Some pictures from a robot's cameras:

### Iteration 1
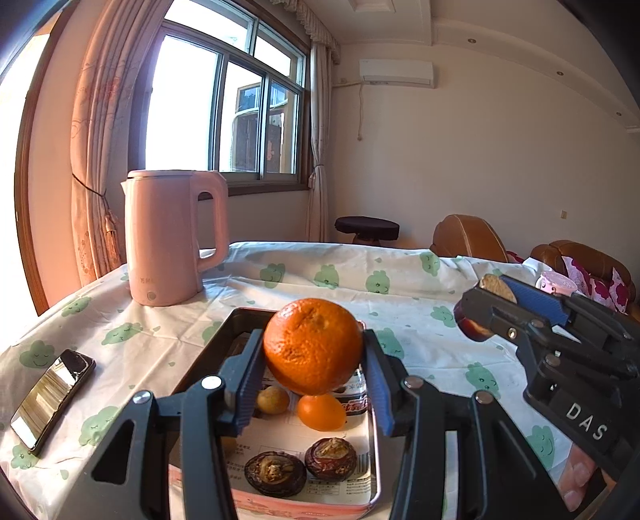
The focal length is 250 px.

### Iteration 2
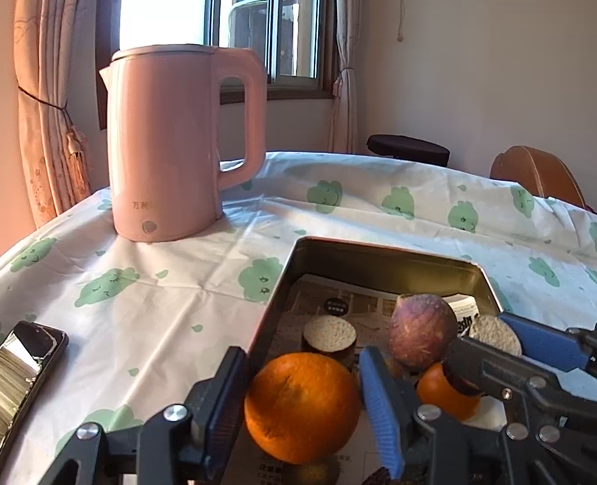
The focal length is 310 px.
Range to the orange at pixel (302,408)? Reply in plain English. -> The orange at pixel (302,408) lies at roughly 9.5 centimeters from the camera.
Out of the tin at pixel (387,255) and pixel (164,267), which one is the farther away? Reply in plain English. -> Depth comparison of the tin at pixel (387,255) and pixel (164,267): the farther is pixel (164,267).
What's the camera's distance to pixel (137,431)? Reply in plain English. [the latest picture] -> Along the camera's viewing axis, pixel (137,431) is 6.5 centimeters out.
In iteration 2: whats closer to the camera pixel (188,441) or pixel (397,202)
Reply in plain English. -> Of pixel (397,202) and pixel (188,441), the one nearer the lens is pixel (188,441).
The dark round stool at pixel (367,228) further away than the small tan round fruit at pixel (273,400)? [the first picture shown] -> yes
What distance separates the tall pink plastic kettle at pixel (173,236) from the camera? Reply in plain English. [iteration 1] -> Along the camera's viewing axis, the tall pink plastic kettle at pixel (173,236) is 32.7 centimeters out.
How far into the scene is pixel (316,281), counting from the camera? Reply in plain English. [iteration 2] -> From where the picture was taken, pixel (316,281) is about 24.7 centimeters away.
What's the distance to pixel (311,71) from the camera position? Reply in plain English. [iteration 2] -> The depth at pixel (311,71) is 202.6 centimeters.
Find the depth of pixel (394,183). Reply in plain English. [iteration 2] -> The z-distance from the camera to pixel (394,183) is 38.9 centimeters.
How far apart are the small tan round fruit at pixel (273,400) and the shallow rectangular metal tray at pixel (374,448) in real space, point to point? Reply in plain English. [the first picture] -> The real-world distance between the small tan round fruit at pixel (273,400) and the shallow rectangular metal tray at pixel (374,448) is approximately 9.2 centimeters.
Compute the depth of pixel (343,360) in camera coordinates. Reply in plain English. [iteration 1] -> Along the camera's viewing axis, pixel (343,360) is 9.5 centimeters out.
